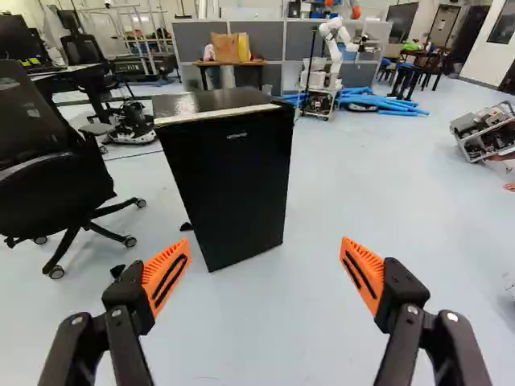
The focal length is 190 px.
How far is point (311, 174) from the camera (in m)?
1.754
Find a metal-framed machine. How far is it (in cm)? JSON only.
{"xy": [483, 129], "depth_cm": 176.9}
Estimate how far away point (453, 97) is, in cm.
409.9
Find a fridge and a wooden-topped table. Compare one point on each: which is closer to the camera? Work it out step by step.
Fridge: at (229, 172), depth ≈ 70.1 cm
Wooden-topped table: at (242, 63), depth ≈ 253.0 cm
Depths: 70.1 < 253.0
Closer: fridge
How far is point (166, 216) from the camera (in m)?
1.353
